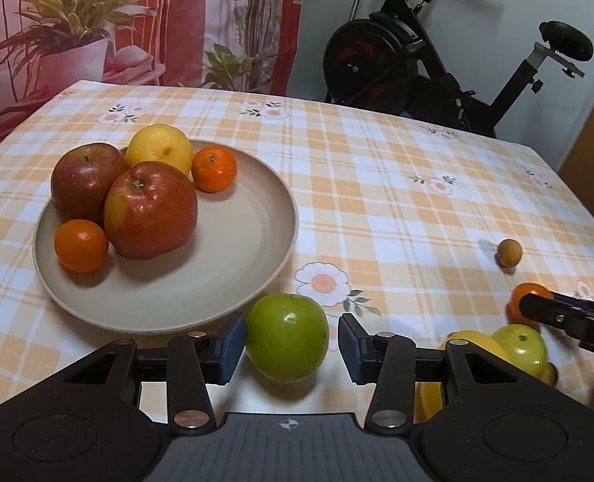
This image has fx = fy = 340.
| farther item, the spot at pixel (239, 285) vs the spot at pixel (500, 123) | the spot at pixel (500, 123) |
| camera range to the spot at pixel (233, 28) | 729mm |
| camera range to the spot at pixel (192, 49) | 675mm |
| the spot at pixel (239, 285) ↔ the spot at pixel (43, 191) distance | 225mm |
